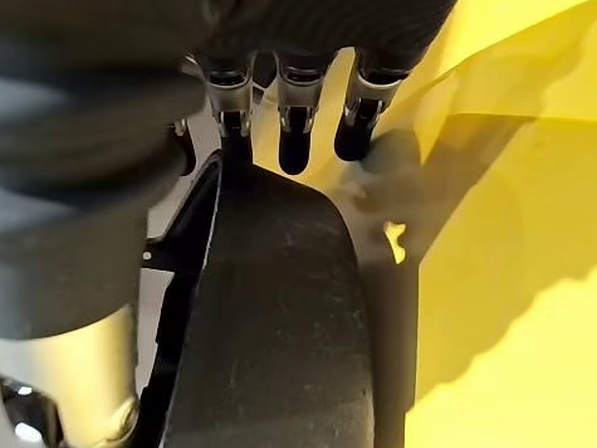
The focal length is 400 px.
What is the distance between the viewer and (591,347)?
9.1 cm

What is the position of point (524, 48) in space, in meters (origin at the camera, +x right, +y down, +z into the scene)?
(0.072, -0.056, 0.134)

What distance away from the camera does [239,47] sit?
0.08 metres

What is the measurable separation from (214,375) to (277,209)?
5.2 cm

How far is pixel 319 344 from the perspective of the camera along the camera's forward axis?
0.10 meters

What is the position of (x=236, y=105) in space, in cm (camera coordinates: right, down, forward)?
(-2.0, -3.9, 13.1)

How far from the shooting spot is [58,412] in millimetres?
71

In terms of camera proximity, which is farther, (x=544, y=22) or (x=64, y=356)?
(x=544, y=22)

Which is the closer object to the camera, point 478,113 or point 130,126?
point 130,126

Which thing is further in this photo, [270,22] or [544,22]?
[544,22]

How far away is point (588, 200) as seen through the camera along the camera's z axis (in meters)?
0.10

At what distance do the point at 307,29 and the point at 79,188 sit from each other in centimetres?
5.3

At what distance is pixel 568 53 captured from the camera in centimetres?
12.3

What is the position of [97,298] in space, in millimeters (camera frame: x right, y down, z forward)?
(-33, 12, 63)

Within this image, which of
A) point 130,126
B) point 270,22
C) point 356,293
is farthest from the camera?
point 356,293

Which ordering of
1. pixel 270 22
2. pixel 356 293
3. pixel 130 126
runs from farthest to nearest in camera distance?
1. pixel 356 293
2. pixel 270 22
3. pixel 130 126

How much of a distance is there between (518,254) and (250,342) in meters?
0.07

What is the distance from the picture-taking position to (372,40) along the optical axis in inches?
3.40

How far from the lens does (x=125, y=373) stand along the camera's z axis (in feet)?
0.25

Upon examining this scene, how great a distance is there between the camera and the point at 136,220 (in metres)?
0.06

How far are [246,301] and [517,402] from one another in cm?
6.9

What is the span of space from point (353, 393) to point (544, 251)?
0.06 meters

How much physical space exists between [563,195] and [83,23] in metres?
0.11
